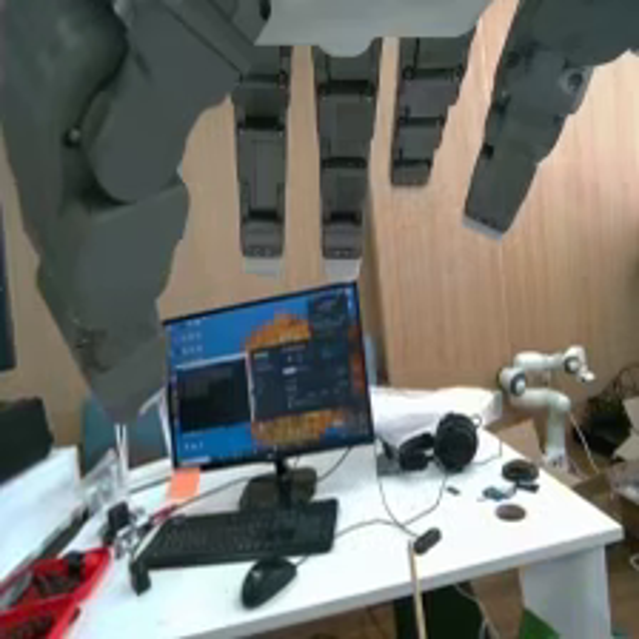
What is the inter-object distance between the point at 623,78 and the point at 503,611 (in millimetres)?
2874

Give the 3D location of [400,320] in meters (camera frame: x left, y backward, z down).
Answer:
(-0.508, -2.584, 0.015)

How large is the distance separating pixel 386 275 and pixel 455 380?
70.5 cm

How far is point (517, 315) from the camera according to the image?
2700 millimetres

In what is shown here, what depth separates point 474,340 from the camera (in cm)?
263.0

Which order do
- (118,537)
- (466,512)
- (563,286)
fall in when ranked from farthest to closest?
1. (563,286)
2. (118,537)
3. (466,512)

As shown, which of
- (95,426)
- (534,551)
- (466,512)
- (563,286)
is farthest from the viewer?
(563,286)

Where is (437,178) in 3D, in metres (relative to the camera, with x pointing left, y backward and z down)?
(-0.757, -2.587, -0.698)

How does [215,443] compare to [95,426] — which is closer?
[215,443]

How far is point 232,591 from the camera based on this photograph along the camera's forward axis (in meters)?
0.72

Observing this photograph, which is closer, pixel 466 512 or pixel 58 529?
pixel 466 512

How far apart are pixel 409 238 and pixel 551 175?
3.688 feet

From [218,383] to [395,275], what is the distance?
68.27 inches

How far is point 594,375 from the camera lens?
276.8 cm

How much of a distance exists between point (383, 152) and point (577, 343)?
5.634ft

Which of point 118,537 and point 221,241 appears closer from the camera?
point 118,537

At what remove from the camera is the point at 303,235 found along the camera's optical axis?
2744mm

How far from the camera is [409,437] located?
3.613 ft

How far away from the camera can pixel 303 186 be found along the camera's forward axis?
8.987 feet

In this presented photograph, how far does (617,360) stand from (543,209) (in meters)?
0.98

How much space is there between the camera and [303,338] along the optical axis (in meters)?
1.04

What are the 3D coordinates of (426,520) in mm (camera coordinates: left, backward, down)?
(-215, -816, 320)

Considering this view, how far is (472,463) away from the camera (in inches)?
39.38
